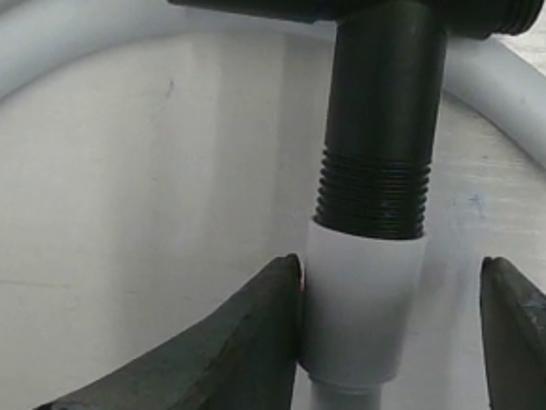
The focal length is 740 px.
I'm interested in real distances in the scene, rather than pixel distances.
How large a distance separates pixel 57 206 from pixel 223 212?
0.04 meters

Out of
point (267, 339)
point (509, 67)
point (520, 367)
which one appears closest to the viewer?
point (520, 367)

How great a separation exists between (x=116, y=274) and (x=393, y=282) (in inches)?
2.71

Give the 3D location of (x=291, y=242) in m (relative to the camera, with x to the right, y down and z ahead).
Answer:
(0.005, 0.008, 0.167)

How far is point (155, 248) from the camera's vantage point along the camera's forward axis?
173 millimetres

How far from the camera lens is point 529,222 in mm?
158

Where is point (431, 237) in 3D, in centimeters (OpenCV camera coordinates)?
(3.5, 0.7, 16.2)

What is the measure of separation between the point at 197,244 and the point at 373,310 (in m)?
0.05

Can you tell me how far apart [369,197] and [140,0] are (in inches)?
2.70

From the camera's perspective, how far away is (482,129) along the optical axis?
0.16 m

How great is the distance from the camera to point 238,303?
0.12 meters

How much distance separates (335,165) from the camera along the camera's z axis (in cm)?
13.6

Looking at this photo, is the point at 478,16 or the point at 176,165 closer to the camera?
the point at 478,16

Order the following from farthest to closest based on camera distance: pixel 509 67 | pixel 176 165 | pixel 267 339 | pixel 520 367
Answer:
pixel 176 165 > pixel 509 67 > pixel 267 339 > pixel 520 367

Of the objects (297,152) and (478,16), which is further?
(297,152)

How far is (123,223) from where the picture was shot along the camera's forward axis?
0.17 m

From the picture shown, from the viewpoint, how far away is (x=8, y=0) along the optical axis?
0.547ft

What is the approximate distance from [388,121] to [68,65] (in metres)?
0.08

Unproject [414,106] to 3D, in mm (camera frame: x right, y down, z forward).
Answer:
(25, -18, 130)

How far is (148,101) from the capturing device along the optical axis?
6.58 inches

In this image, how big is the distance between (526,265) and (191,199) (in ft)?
0.25

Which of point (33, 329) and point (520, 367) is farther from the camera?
point (33, 329)

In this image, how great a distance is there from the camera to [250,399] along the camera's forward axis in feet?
0.34
